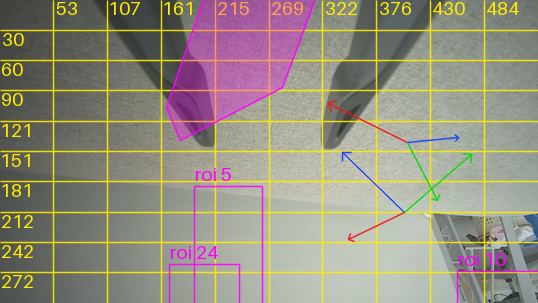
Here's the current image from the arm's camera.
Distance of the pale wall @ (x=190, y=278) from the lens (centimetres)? about 42.6 cm
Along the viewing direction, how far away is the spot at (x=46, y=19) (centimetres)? about 13.5 cm
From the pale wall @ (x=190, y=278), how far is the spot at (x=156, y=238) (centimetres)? about 8.8 cm
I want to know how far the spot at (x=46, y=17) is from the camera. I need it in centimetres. about 13.4 cm
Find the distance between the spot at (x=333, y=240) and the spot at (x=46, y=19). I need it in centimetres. about 55.6 cm
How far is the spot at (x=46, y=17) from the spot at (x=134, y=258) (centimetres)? about 38.1 cm
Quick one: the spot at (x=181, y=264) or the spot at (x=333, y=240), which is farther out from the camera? the spot at (x=333, y=240)
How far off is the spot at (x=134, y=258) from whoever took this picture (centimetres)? about 41.6 cm
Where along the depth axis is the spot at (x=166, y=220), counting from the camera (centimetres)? about 46.7 cm
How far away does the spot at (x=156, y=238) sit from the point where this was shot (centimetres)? about 44.4 cm
